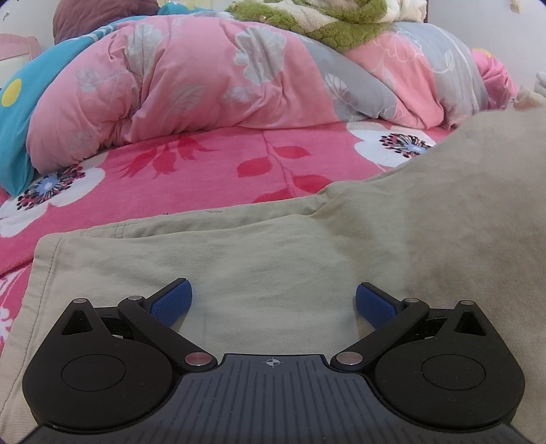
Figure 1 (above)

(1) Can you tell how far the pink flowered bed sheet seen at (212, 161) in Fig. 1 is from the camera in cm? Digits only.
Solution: 32.4
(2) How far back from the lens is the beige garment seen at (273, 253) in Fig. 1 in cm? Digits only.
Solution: 16.2
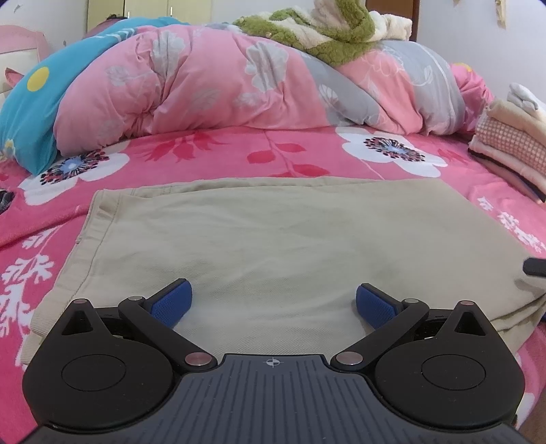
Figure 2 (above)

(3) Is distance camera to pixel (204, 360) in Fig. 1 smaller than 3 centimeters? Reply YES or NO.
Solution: NO
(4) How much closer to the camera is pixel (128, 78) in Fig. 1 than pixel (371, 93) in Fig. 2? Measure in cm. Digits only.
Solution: 18.2
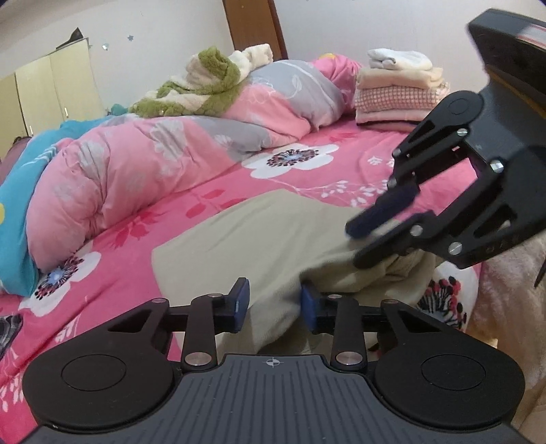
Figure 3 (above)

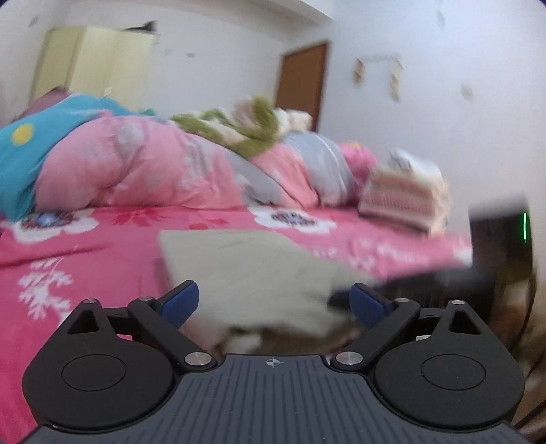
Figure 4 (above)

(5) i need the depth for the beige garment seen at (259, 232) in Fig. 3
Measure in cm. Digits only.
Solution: 27.7
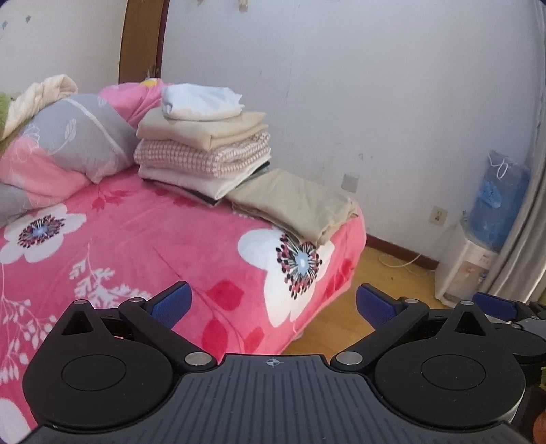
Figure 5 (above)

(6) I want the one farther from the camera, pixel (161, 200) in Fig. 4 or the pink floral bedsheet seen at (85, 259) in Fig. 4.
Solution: pixel (161, 200) in Fig. 4
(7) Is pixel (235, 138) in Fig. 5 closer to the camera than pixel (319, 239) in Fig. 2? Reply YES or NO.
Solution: NO
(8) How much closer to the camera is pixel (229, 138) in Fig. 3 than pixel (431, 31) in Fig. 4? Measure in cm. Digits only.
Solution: 66.7
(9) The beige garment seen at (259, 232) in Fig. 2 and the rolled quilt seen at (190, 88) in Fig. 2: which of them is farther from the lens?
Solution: rolled quilt
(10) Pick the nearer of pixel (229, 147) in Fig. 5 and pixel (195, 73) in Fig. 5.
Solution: pixel (229, 147) in Fig. 5
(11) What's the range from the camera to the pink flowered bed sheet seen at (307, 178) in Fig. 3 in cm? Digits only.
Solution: 49.3
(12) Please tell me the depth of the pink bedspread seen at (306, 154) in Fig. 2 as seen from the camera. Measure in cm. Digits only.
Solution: 40.8
